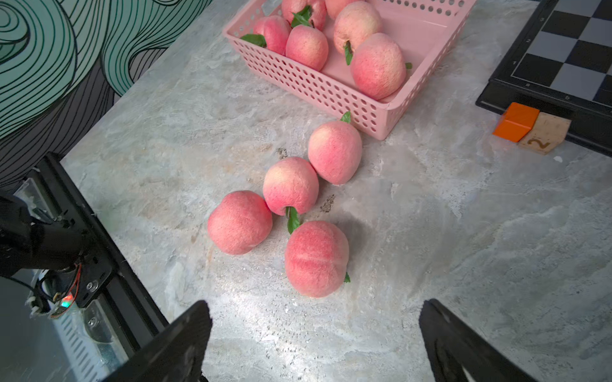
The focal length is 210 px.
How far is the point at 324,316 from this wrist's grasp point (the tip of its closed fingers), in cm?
19.2

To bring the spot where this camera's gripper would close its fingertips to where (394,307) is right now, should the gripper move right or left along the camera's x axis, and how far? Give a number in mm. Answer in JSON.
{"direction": "right", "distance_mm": 97}

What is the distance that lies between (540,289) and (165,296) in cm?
46.8

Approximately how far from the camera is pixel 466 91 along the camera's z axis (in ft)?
1.044

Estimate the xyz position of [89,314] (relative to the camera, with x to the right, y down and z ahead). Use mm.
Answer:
(-335, 177, 325)

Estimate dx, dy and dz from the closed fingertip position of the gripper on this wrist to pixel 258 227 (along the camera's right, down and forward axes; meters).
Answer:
(-0.065, -0.007, 0.170)

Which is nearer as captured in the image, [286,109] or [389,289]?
[389,289]

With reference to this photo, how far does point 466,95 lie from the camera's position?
1.039 feet

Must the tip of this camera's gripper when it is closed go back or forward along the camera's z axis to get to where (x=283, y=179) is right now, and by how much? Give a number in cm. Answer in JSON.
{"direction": "forward", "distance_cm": 16.6}

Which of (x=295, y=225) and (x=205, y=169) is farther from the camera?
(x=205, y=169)

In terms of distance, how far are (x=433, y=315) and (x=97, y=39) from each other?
781 mm

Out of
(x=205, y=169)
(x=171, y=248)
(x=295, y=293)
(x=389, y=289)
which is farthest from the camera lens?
(x=205, y=169)

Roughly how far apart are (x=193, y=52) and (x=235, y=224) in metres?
0.490

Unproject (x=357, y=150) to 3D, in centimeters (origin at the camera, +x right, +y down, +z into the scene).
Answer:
(6.0, -4.6, 27.4)

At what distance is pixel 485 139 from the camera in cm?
28.7

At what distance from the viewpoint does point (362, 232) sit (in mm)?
284

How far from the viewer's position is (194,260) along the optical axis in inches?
12.85

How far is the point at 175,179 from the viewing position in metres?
0.394

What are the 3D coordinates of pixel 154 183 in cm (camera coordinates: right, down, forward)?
(-29.2, -1.0, 40.2)

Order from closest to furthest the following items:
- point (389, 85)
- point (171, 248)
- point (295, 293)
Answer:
point (295, 293) → point (389, 85) → point (171, 248)

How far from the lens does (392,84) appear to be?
0.305 metres

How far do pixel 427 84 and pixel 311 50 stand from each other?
191mm

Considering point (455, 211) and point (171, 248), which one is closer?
point (455, 211)

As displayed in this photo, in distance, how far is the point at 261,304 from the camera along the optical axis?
0.282m

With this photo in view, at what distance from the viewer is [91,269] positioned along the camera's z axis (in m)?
0.348

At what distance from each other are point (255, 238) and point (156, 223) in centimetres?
22.1

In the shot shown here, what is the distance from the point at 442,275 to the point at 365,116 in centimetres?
20.7
